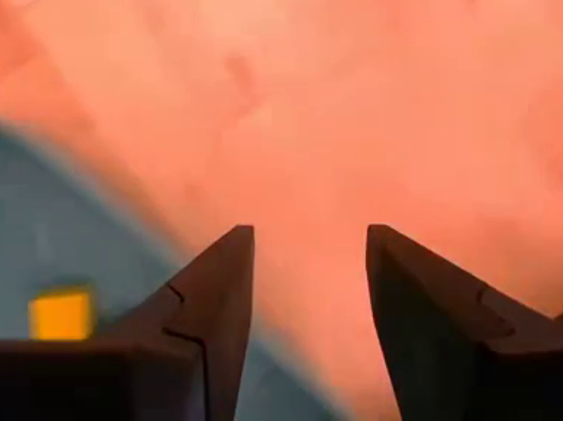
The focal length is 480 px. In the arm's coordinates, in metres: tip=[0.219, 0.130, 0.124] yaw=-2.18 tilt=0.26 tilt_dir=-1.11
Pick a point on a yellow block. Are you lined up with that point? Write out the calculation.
Yellow block: at (62, 309)
Where the gripper would land: (252, 161)
Error right in the image ≈ -0.092 m
Error up in the image ≈ -0.066 m
Image right, in the arm's axes = (cos(yaw), sin(yaw)) = (cos(-2.18), sin(-2.18)) = (-0.572, -0.820)
Image up, in the arm's axes = (-sin(yaw), cos(yaw)) = (0.820, -0.572)
Move = error right × image right + error up × image up = -0.092 × (-0.572, -0.820) + (-0.066) × (0.820, -0.572) = (-0.001, 0.113) m
Target = tip + move = (0.219, 0.130) + (-0.001, 0.113) = (0.218, 0.243) m
Length of the move = √((-0.001)² + 0.113²) = 0.113 m
Lined up (within 0.02 m)? 0.113 ≥ 0.02, so no
